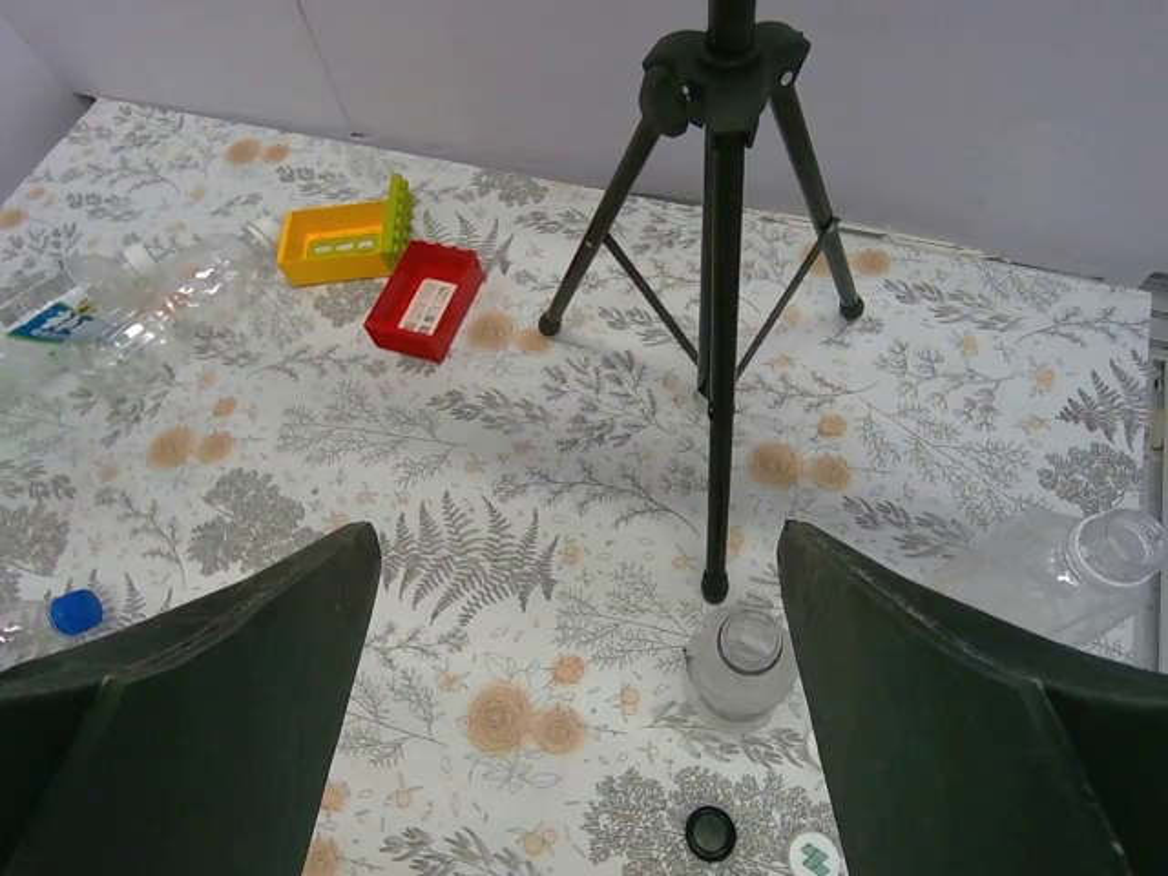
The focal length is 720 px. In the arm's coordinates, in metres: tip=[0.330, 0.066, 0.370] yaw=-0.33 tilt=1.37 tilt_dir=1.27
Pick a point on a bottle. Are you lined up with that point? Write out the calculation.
Bottle: at (1061, 575)
Spot straight below the gripper: (649, 739)
Error right in the picture ≈ 0.185 m
Error up in the picture ≈ 0.042 m
Picture right, in the arm's axes = (cos(yaw), sin(yaw)) = (cos(-0.33), sin(-0.33)) = (0.946, -0.324)
Picture up, in the arm's axes = (-sin(yaw), cos(yaw)) = (0.324, 0.946)
Move = error right × picture right + error up × picture up = 0.185 × (0.946, -0.324) + 0.042 × (0.324, 0.946) = (0.189, -0.020) m
Goal = tip + move = (0.330, 0.066) + (0.189, -0.020) = (0.519, 0.046) m
Length of the move = √(0.189² + (-0.020)²) = 0.190 m
Lined up (within 0.02 m)? 0.190 ≥ 0.02, so no
